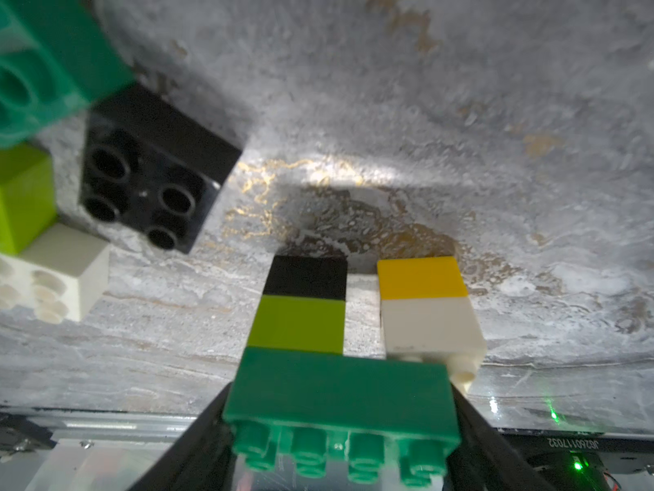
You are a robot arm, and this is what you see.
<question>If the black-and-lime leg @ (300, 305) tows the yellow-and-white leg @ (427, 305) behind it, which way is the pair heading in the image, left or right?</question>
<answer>left</answer>
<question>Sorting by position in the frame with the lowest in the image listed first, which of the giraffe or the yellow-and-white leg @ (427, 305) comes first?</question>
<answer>the giraffe</answer>
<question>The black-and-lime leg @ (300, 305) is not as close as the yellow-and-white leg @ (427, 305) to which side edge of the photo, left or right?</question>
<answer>right</answer>
